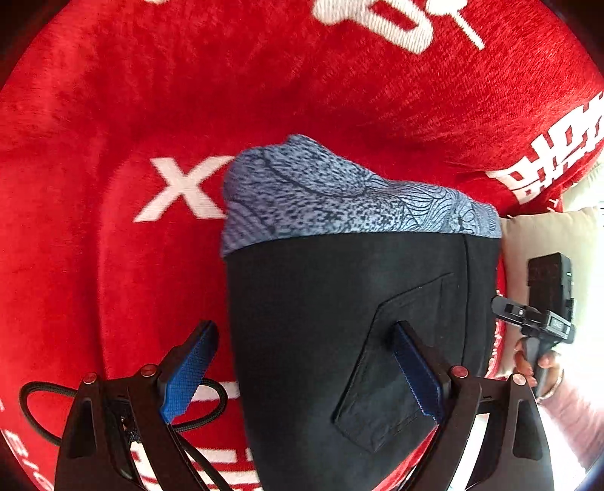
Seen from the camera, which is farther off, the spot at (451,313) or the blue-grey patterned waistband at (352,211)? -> spot at (451,313)
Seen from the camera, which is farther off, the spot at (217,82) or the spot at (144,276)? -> spot at (144,276)
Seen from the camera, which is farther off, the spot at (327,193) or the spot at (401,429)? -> spot at (401,429)
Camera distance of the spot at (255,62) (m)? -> 0.081
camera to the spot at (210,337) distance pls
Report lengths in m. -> 0.104
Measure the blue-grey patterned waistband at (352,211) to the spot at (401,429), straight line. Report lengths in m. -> 0.129
